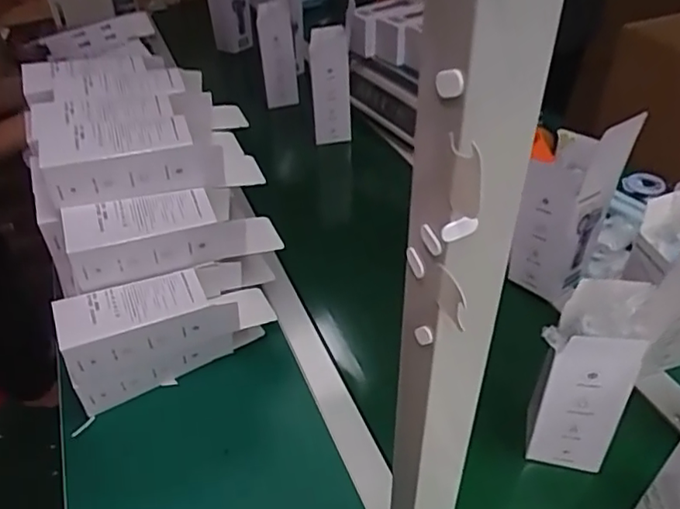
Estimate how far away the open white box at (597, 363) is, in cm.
57.8
